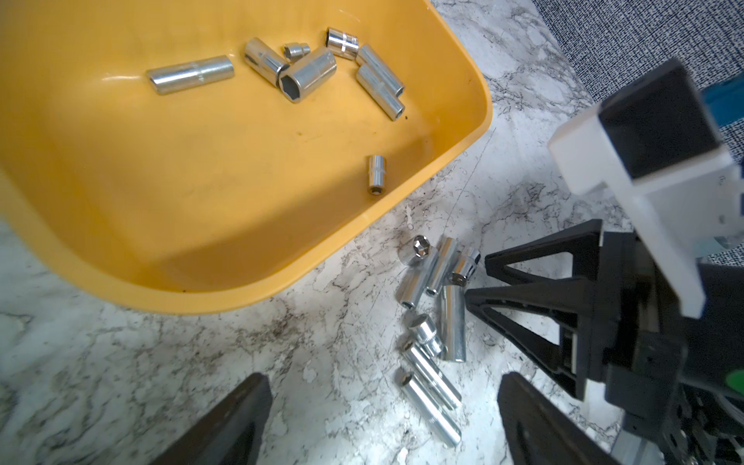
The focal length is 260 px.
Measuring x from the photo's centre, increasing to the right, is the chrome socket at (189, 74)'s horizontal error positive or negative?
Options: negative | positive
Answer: negative
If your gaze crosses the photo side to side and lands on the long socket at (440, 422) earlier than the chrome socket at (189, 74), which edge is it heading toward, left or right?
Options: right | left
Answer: left
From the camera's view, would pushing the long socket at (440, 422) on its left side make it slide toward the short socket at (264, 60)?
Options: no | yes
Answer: no
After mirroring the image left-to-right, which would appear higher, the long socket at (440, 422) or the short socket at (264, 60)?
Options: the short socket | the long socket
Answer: the short socket
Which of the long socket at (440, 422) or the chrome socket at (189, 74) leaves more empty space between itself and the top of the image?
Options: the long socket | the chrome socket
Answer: the long socket
